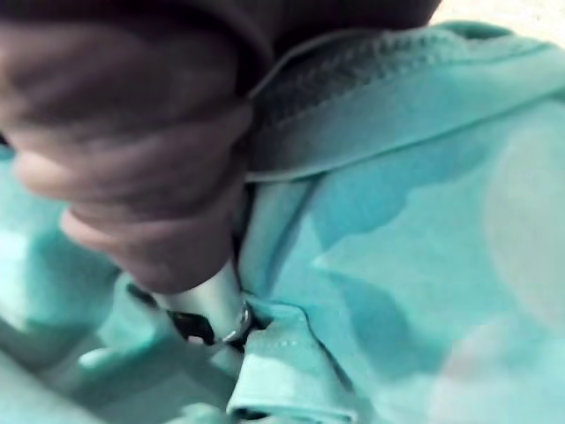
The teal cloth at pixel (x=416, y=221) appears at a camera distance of eight centimetres.
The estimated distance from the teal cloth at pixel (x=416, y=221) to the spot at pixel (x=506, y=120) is three centimetres.
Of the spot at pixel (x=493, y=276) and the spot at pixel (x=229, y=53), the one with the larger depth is the spot at pixel (x=493, y=276).
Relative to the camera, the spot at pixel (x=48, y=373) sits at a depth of eight centimetres.
